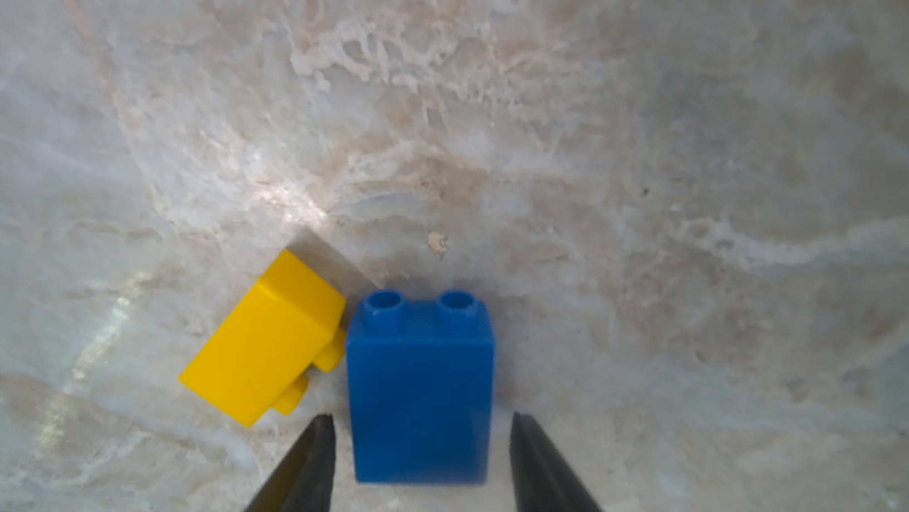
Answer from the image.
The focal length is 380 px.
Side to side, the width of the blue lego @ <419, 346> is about 0.031 m.
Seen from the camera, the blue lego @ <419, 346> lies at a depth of 0.077 m.
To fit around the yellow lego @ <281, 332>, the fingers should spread 0.019 m.
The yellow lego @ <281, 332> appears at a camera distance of 0.077 m.
